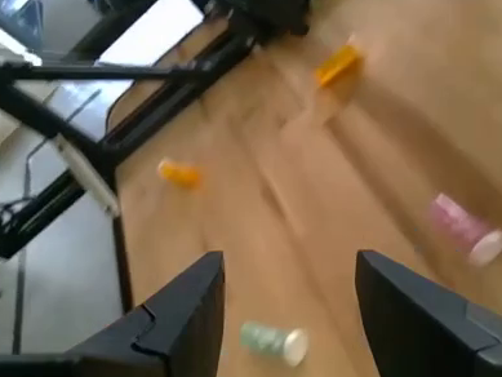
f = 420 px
How far across, left or right, is the pink bottle from the jaws, in millimetres?
=> Right 169 millimetres
How much further along its pointing direction must the tool tip go to reach the level of the pink bottle, in millimetres?
=> 210 millimetres
